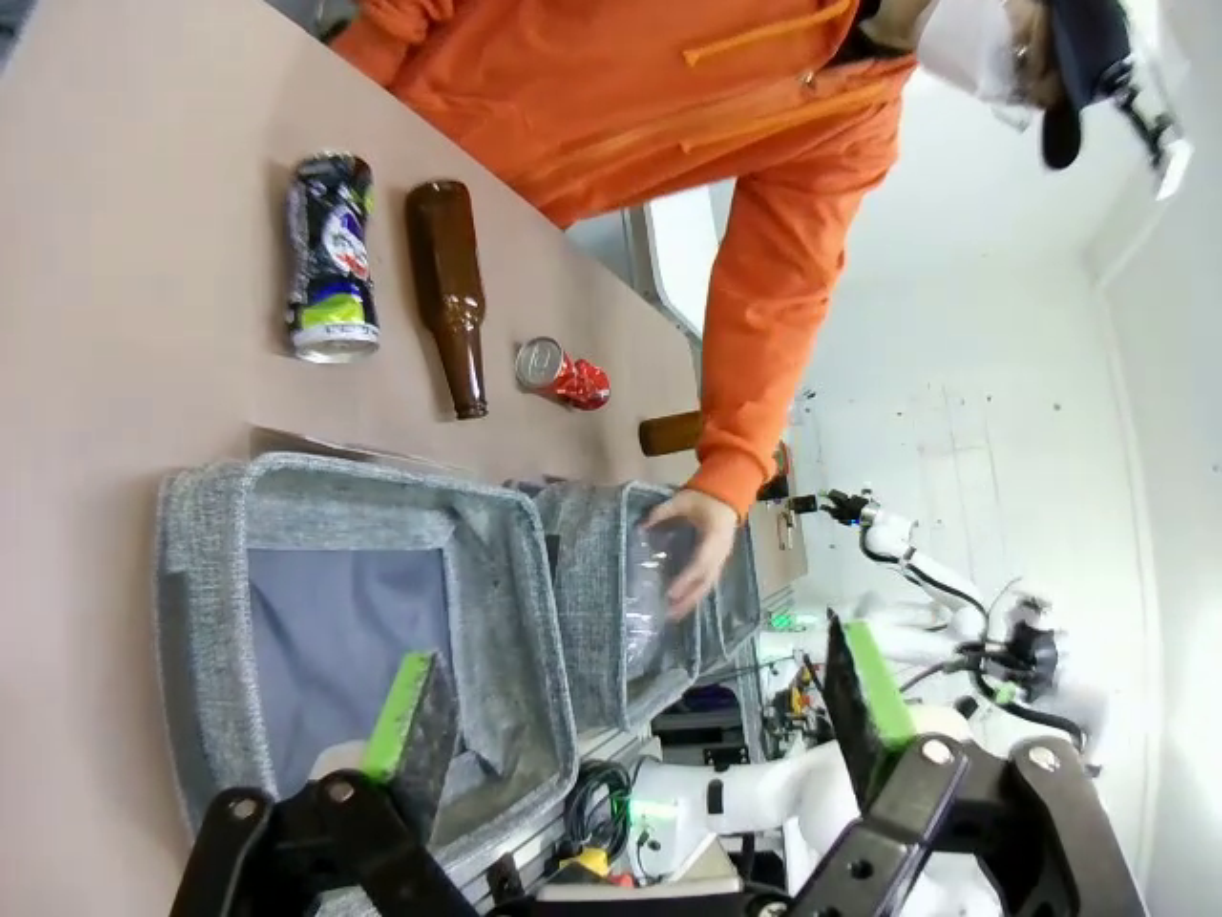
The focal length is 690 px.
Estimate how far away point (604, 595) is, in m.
0.56
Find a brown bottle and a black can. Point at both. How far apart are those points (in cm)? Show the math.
Brown bottle: at (440, 218), depth: about 51.0 cm
Black can: at (333, 319), depth: about 38.8 cm
Gap across the image: about 11.2 cm
Depth gap = 51.0 - 38.8 = 12.2 cm
Straight-line distance = sqrt(gap across the image^2 + depth gap^2) = sqrt(11.2^2 + 12.2^2) = 16.6 cm
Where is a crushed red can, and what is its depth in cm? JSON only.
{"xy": [562, 377], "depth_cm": 67.4}
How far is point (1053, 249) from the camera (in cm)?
305.2
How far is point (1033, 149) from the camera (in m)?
2.23
